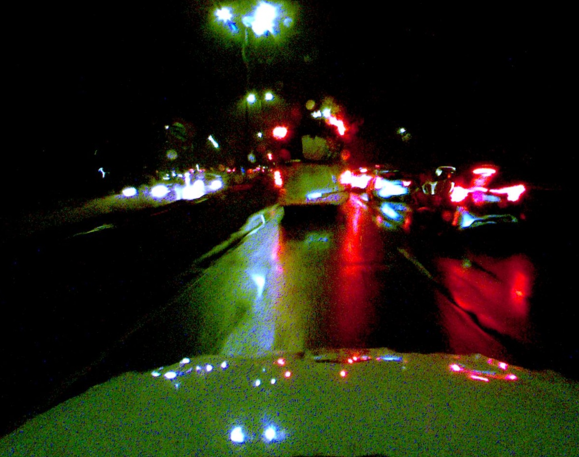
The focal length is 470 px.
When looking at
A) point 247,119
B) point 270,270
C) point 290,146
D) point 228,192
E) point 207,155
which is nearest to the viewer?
point 270,270

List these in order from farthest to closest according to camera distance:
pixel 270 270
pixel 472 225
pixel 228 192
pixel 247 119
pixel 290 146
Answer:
pixel 247 119, pixel 228 192, pixel 290 146, pixel 472 225, pixel 270 270

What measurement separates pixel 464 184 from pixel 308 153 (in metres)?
6.55

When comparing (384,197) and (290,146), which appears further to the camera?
(384,197)

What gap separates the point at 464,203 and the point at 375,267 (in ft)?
10.7

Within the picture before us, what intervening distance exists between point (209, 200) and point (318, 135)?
13.0ft

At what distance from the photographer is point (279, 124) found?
49.0 feet

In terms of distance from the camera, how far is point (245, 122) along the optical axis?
26564 mm

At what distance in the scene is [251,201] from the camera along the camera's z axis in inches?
808

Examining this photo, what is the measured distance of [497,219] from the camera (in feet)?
30.2

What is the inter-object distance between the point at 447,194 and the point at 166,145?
753 centimetres

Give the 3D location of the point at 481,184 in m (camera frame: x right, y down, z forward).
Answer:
(3.92, -0.87, 9.31)

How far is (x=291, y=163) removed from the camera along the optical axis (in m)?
15.1

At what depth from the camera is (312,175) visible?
15052mm

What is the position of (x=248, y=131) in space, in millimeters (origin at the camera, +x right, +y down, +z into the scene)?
(-2338, -5408, 26478)

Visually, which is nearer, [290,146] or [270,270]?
[270,270]

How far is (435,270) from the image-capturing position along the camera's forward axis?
6897mm

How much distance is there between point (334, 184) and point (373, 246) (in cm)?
597

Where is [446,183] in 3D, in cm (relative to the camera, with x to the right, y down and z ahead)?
(334, -93, 977)

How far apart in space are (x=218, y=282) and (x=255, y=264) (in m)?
1.30

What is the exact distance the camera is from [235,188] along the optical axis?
73.0 feet

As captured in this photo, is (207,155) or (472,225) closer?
(472,225)

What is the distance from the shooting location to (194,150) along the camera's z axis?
12.9m
